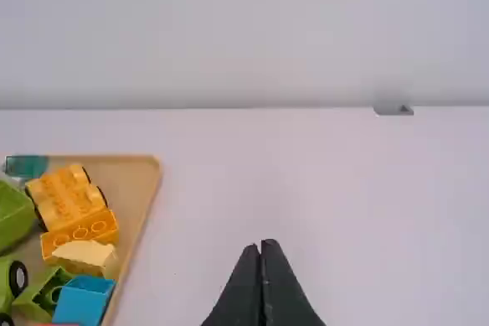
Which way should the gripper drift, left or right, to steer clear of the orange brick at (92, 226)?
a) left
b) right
b)
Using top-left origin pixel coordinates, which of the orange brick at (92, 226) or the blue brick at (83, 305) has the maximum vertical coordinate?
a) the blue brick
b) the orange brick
a)
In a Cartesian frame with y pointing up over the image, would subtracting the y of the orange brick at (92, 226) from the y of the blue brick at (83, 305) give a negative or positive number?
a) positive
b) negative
b)
